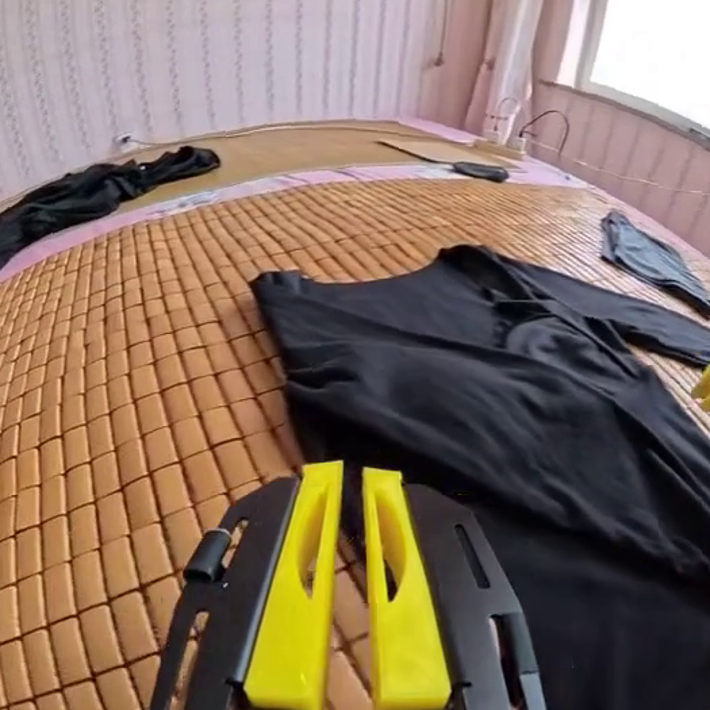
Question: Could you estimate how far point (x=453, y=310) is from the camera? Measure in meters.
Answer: 0.48 meters

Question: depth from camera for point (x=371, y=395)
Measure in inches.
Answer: 12 inches

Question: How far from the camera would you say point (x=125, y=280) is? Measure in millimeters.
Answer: 525 millimeters

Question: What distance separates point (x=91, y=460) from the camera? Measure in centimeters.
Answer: 29 centimeters

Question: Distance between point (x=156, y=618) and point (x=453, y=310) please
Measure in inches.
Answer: 18 inches

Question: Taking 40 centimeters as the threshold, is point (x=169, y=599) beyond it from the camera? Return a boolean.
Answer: false

